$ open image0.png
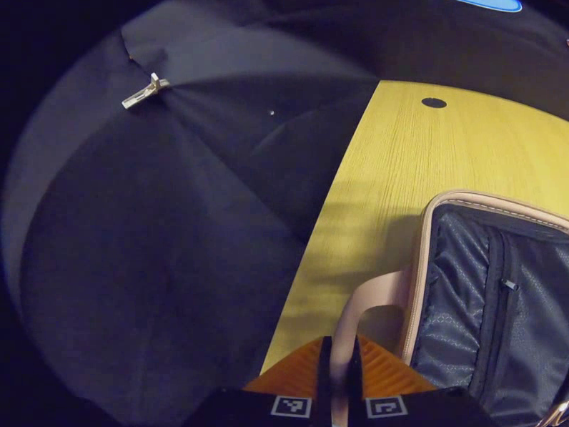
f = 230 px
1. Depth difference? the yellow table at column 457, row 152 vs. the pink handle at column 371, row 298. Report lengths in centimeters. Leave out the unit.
10.1
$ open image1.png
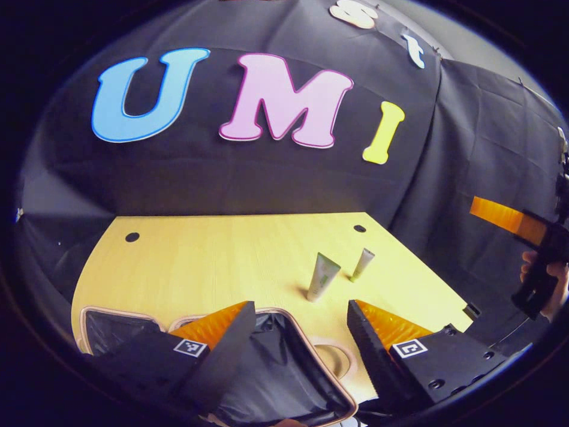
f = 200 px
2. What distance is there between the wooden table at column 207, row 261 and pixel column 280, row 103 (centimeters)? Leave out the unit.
53.1
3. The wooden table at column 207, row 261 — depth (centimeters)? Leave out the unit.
48.7
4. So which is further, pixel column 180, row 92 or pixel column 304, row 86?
pixel column 304, row 86
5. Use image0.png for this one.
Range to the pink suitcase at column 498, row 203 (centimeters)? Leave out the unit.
12.6
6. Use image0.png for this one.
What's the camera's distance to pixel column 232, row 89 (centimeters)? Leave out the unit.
38.7
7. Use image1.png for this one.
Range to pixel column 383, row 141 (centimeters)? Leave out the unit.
60.1
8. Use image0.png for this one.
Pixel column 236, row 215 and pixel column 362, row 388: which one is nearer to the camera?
pixel column 362, row 388
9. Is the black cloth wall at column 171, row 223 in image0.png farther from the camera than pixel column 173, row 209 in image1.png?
No
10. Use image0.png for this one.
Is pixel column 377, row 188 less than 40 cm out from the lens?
Yes
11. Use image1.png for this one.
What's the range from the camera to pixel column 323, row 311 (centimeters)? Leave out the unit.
38.3
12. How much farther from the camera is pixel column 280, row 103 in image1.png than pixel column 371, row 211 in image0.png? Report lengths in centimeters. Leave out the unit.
20.6
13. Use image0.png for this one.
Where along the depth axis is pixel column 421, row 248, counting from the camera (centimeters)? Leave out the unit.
13.5
